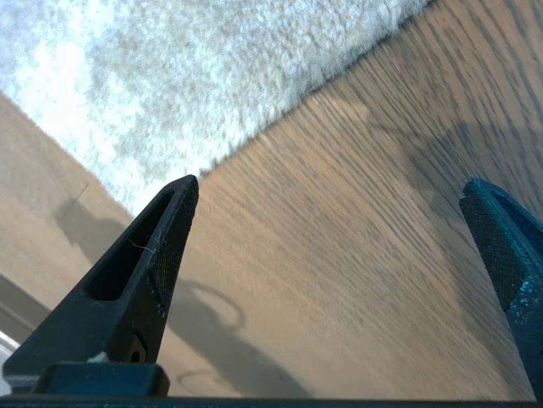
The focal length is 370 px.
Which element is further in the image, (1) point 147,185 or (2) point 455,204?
(1) point 147,185

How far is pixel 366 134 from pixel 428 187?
0.043m

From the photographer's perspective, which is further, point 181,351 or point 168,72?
point 181,351

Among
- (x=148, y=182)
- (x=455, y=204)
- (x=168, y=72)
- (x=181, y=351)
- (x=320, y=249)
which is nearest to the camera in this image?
(x=455, y=204)

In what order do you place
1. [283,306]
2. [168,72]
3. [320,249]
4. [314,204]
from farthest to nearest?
1. [283,306]
2. [320,249]
3. [314,204]
4. [168,72]

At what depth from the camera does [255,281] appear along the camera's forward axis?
315mm

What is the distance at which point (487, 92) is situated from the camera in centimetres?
14.0

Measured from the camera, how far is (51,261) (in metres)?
0.498

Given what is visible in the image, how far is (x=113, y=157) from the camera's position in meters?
0.278

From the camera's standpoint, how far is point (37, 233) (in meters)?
0.459

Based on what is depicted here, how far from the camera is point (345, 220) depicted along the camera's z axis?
0.222 metres

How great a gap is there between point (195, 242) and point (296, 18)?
21.0 cm

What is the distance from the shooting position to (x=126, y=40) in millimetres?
198

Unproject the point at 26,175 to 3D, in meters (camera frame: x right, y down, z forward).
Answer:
(-0.236, -0.028, 0.374)

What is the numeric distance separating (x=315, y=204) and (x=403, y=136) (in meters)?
0.073

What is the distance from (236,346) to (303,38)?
363 millimetres

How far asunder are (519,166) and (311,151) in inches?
3.95

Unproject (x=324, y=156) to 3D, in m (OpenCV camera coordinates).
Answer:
(0.029, -0.026, 0.197)

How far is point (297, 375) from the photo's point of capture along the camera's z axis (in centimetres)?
40.7

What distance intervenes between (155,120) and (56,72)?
0.072 m

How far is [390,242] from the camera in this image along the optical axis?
216 mm

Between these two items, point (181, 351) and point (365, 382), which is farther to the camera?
point (181, 351)

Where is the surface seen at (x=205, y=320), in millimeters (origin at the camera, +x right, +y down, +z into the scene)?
(-73, 130, 414)
